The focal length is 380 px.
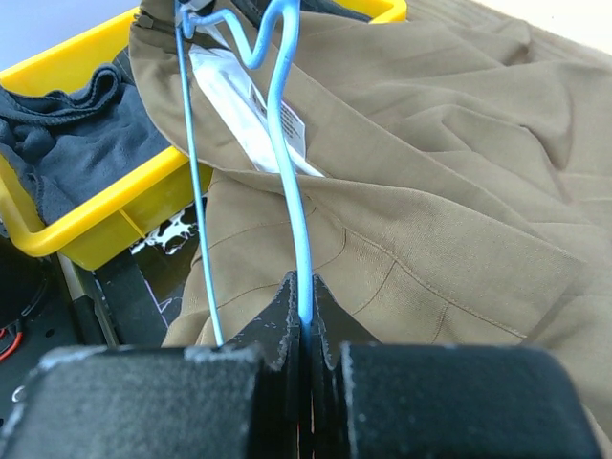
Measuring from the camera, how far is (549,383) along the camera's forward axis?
3.2 centimetres

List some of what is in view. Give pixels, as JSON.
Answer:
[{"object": "blue wire hanger", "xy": [290, 182]}]

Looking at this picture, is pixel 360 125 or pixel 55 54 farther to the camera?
pixel 55 54

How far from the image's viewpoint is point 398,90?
270mm

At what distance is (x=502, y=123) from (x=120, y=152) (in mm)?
311

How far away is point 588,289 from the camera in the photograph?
0.560ft

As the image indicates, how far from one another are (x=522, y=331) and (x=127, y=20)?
1.504 ft

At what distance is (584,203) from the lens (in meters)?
0.242

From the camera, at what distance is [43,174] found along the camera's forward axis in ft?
1.094

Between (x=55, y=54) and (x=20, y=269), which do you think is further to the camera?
(x=55, y=54)

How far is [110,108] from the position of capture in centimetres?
37.0

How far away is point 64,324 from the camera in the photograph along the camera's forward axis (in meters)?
0.256

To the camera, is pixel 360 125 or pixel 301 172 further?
pixel 301 172

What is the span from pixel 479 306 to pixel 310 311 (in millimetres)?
102

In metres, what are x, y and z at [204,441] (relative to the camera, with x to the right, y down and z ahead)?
(-0.008, 0.016, 0.029)

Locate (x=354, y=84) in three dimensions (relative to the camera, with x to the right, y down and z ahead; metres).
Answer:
(0.034, -0.114, 0.285)

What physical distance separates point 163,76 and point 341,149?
0.148m

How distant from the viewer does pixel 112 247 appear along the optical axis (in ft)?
0.927
